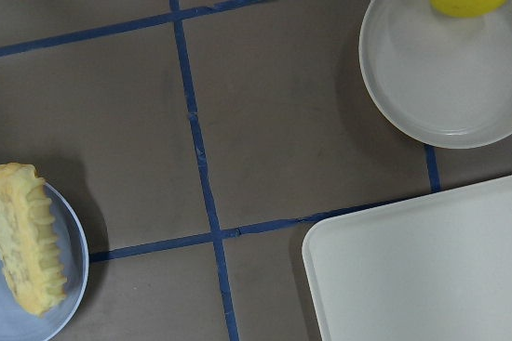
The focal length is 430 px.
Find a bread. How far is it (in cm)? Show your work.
Pixel: (20, 217)
Endpoints: (10, 164), (40, 316)
Apparent size = √((40 − 10)² + (316 − 164)²) = 155 px
True size ≈ 15.5 cm
Distance from the camera = focal length × true size / apparent size = 430 × 15.5 / 155 = 43.0 cm
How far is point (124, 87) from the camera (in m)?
0.466
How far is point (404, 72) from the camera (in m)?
0.448
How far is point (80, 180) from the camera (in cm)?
47.1
